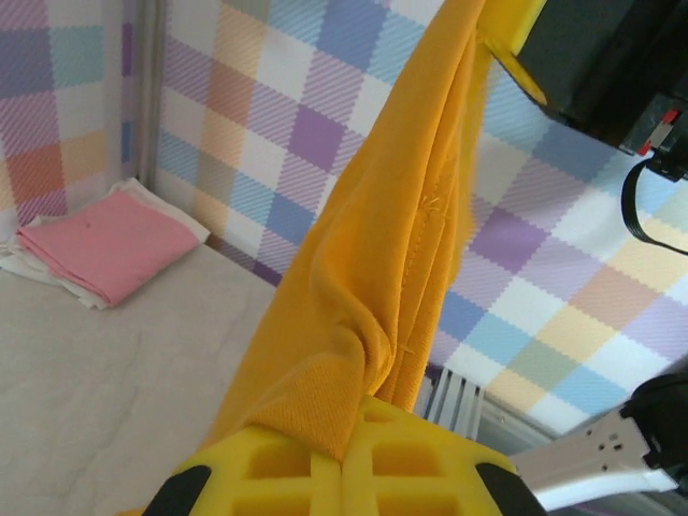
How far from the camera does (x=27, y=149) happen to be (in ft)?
2.110

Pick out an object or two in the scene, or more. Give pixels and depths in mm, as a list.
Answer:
- folded pink t-shirt (102, 242): 723 mm

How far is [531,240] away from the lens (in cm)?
64.1

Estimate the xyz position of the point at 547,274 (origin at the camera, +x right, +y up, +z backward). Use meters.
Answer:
(0.329, -0.024, -0.658)

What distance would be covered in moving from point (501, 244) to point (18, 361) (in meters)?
0.719

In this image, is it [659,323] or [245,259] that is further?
[245,259]

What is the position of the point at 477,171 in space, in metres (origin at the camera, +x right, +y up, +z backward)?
(0.207, 0.130, -0.623)

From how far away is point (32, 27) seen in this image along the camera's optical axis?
561 millimetres

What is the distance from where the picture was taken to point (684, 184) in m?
0.526

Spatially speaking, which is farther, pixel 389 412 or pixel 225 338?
pixel 225 338

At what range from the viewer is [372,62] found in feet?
2.016

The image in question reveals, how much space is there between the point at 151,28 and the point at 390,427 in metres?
0.811

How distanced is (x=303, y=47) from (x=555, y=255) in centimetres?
49.8

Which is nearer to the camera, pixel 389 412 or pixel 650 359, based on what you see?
pixel 389 412

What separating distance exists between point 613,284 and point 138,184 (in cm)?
87.7

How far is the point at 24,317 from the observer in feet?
2.027

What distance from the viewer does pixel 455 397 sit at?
2.545 feet

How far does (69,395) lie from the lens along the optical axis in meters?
0.560
